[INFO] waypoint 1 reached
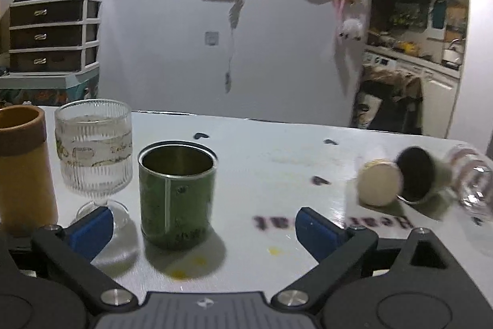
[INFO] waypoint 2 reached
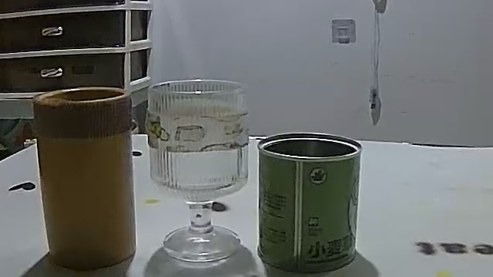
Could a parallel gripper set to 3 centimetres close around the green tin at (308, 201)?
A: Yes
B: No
B
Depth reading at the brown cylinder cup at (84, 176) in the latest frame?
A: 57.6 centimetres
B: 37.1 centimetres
B
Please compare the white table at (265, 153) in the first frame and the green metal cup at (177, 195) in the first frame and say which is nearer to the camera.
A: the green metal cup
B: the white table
A
